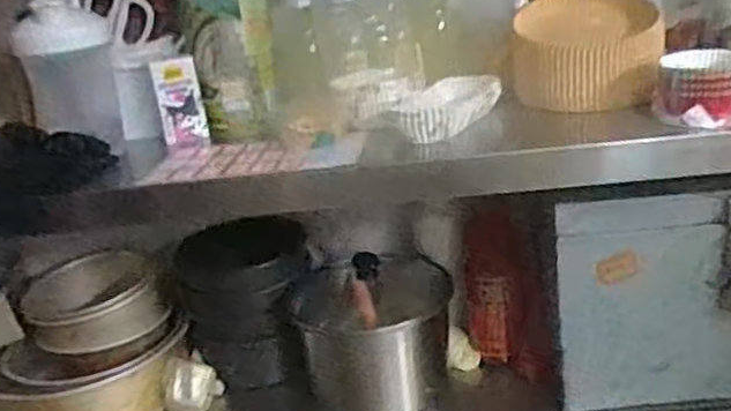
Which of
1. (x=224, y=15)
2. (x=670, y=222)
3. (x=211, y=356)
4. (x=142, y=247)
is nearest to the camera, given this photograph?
(x=670, y=222)

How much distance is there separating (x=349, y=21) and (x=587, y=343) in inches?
16.71

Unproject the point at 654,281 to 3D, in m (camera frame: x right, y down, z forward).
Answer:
(0.290, 0.076, 0.782)

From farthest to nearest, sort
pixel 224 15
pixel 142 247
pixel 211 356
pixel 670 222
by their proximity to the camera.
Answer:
pixel 142 247, pixel 211 356, pixel 224 15, pixel 670 222

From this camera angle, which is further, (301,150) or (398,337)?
(398,337)

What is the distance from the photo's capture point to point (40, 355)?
1013 mm

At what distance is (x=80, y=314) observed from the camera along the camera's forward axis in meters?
0.987

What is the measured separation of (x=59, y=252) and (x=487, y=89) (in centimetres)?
58.6

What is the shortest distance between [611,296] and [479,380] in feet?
0.762

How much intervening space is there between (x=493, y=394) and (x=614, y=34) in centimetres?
44.7

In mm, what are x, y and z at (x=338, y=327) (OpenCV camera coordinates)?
(-31, 145, 942)

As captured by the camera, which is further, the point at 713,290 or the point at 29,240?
the point at 29,240

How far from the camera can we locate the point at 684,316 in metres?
0.795

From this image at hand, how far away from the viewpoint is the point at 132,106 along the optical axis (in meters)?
0.890

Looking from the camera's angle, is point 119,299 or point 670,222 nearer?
point 670,222

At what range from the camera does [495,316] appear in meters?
0.938

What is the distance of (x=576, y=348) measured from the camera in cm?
80.8

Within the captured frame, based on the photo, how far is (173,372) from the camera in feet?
3.059

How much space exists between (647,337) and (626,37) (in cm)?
30.8

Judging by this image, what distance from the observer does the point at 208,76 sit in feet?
2.882

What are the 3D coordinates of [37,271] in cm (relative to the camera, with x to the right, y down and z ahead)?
(-40.7, 8.3, 101.1)

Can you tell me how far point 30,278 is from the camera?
1.008m

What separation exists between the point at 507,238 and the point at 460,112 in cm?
22.3
